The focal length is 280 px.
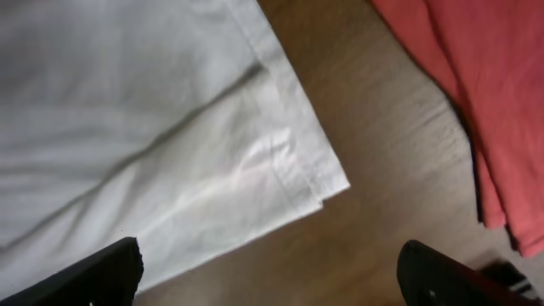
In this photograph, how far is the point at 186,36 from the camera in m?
0.205

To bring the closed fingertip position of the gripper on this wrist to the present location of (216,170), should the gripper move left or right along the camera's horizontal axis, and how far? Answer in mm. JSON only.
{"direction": "left", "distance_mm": 46}

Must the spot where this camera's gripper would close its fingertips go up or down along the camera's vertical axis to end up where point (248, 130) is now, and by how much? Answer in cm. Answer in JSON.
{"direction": "up", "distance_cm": 5.2}

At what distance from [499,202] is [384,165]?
0.104 metres

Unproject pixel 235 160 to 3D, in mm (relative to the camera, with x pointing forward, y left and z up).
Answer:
(235, 29, -7)

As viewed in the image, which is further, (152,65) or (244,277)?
(244,277)

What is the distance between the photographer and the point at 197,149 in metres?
0.233

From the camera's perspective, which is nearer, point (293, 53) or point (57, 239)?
point (293, 53)

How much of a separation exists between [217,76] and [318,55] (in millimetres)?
78

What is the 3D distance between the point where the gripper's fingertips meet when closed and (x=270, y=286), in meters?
0.209

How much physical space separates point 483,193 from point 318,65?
0.177 meters

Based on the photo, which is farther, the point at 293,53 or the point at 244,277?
the point at 244,277

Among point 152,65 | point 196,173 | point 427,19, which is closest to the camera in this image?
point 427,19

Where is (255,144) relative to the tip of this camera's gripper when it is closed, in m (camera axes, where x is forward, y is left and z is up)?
(0.135, 0.012, 0.041)

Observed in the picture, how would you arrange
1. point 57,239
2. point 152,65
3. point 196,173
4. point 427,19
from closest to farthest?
point 427,19 → point 152,65 → point 196,173 → point 57,239

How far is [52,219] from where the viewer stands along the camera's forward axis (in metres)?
0.264

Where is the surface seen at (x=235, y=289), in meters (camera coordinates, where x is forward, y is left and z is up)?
(0.280, 0.035, -0.140)

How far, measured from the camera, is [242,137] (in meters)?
0.228

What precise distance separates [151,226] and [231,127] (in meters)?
0.126

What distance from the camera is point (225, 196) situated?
247mm

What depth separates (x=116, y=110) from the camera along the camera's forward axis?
226 millimetres

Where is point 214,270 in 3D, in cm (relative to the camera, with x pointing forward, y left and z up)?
(27.4, 5.5, -11.8)

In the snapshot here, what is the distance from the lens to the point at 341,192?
0.240m

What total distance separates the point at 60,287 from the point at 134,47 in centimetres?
19.3

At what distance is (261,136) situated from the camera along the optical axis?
0.227m

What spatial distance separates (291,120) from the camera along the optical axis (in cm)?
22.1

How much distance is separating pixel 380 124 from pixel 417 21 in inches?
2.99
